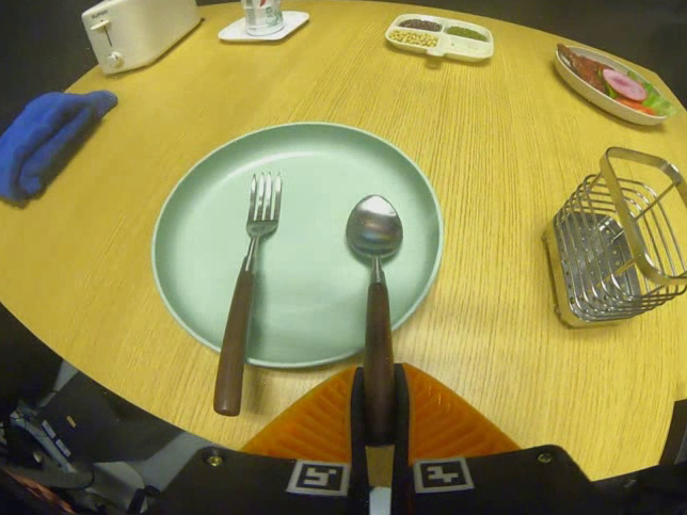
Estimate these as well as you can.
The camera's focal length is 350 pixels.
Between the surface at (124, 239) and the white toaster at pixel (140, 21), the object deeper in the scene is the white toaster at pixel (140, 21).
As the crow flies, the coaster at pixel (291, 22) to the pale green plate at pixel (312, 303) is 515 mm.
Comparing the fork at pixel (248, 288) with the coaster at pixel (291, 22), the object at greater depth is the coaster.
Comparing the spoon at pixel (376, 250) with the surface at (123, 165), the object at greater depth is the surface at (123, 165).
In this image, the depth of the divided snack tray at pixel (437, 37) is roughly 384 mm.
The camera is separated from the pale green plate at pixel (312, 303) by 231 mm.
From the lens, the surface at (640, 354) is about 188 mm away.
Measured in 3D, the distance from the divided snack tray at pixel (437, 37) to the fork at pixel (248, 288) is 452 mm.
